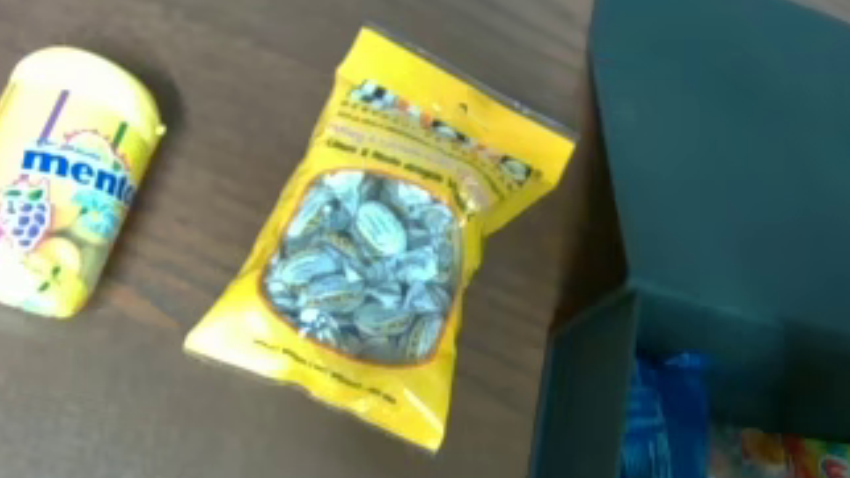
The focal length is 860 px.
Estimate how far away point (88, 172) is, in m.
0.311
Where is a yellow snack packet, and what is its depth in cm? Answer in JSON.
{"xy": [431, 162], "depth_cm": 36.4}
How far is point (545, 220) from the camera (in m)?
0.424
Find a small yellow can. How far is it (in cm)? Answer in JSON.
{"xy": [43, 191], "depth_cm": 30.1}
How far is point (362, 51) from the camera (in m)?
0.395
